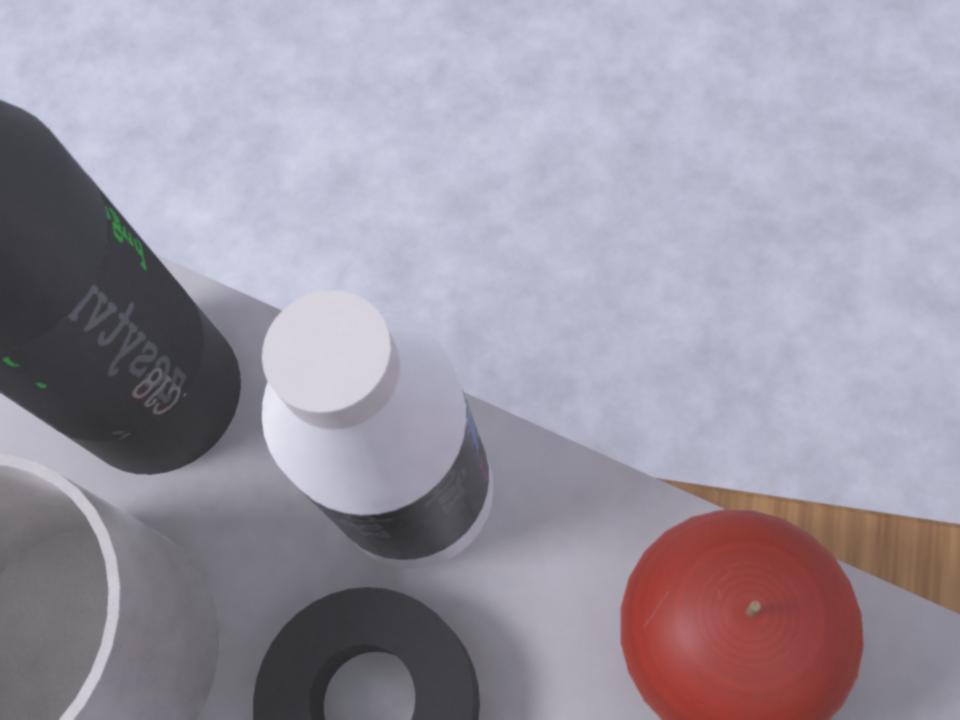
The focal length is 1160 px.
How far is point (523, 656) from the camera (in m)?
0.362
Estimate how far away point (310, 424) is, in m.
0.272
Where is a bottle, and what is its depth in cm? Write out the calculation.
Position in the image: (375, 429)
Edge pixels: (307, 496), (447, 355)
Size in pixels = sqrt((447 - 307)**2 + (496 - 355)**2) = 199 px
Physical size ~ 5.1 cm
Depth = focal length * physical size / size in pixels = 1160 * 5.1 / 199 = 29.7 cm
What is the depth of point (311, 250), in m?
1.391
